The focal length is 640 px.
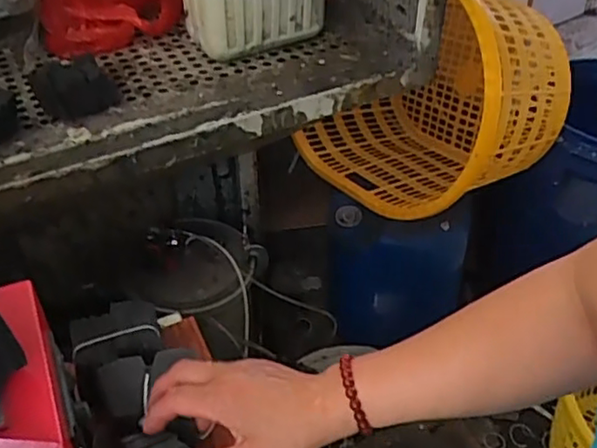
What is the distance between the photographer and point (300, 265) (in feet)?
5.631

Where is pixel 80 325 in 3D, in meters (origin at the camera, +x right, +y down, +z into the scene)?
(-0.220, 0.102, 0.643)

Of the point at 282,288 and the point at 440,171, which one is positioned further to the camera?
the point at 282,288

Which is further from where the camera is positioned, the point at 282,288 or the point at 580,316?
the point at 282,288

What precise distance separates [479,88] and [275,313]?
68.1 cm

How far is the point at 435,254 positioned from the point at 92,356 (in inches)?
32.64

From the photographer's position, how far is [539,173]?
1233mm

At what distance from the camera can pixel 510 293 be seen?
44.1 cm

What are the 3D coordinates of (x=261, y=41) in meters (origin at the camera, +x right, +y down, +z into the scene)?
(-0.054, -0.271, 0.935)

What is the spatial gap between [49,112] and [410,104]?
2.963ft

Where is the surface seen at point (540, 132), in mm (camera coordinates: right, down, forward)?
(443, -168, 1160)

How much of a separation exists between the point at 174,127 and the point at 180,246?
44.5 cm

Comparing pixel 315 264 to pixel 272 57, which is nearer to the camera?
pixel 272 57

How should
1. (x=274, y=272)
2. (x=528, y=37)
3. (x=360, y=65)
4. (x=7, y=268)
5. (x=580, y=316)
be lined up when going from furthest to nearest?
1. (x=274, y=272)
2. (x=7, y=268)
3. (x=528, y=37)
4. (x=360, y=65)
5. (x=580, y=316)

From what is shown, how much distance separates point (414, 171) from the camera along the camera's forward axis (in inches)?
54.60

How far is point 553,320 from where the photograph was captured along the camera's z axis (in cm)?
41.0

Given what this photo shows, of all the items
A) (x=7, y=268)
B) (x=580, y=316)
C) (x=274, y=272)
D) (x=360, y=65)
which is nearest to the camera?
(x=580, y=316)

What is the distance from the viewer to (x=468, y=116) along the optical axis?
139.9 centimetres

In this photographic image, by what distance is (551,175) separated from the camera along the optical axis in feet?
4.037

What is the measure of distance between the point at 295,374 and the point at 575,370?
197mm

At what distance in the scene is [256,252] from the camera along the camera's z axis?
51.20 inches

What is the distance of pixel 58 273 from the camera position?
4.621ft

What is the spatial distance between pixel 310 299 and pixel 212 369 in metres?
1.276
